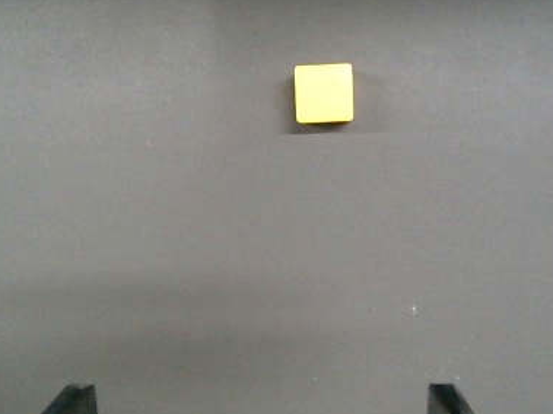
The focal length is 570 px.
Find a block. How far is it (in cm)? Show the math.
Position in the image: (321, 85)
Edge pixels: (324, 64), (324, 123)
Apparent size = 123 − 64 = 59 px
Actual size ≈ 5.0 cm
Depth = focal length × actual size ÷ apparent size = 570 × 5.0 ÷ 59 = 48.3 cm
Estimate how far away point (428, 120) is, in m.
0.54
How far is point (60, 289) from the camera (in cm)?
58.7
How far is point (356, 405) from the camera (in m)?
0.58
